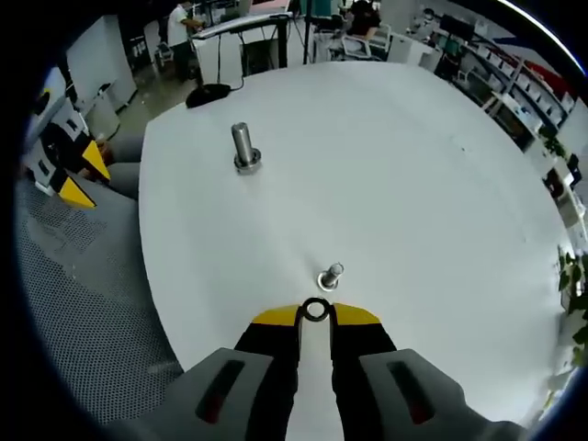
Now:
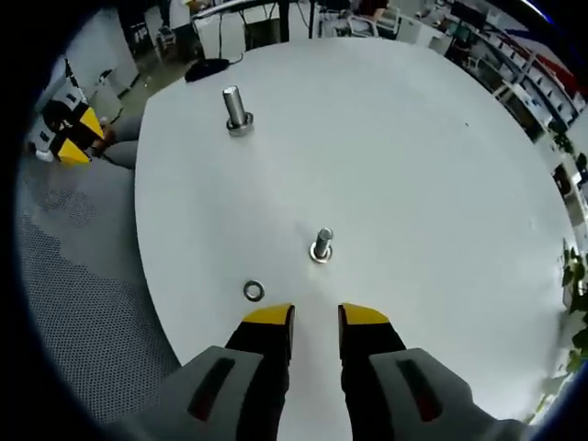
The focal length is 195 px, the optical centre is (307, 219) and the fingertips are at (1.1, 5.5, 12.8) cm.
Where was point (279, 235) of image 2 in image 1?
[289, 268]
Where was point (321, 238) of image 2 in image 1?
[332, 273]
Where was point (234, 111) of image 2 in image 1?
[243, 149]
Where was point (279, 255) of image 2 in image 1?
[289, 286]
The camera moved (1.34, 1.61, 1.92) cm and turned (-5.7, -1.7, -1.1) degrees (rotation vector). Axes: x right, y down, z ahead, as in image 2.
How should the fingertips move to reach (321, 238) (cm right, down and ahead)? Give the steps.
Match in image 1: (332, 273)
Lens distortion: too large to triangulate
Depth by eye ≈ 13.7 cm
Right of the camera = (x - centre x) * depth / focal length = (321 - 307) * 13.7 / 195 = 1.0 cm
Down from the camera = (y - centre y) * depth / focal length = (238 - 219) * 13.7 / 195 = 1.3 cm
From the fingertips = (right, down, depth) - fingertips = (1.0, 1.3, 13.7) - (1.1, 5.5, 12.8) = (-0.1, -4.2, 0.9) cm
Between the fingers? no
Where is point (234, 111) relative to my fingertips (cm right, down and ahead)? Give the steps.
Match in image 1: (243, 149)
Lens distortion: too large to triangulate
Depth by eye ≈ 19.4 cm
Right of the camera ≈ -8.7 cm
Down from the camera ≈ -12.9 cm
From the fingertips = (right, down, depth) - fingertips = (-8.7, -12.9, 19.4) - (1.1, 5.5, 12.8) = (-9.8, -18.4, 6.6) cm
Between the fingers? no
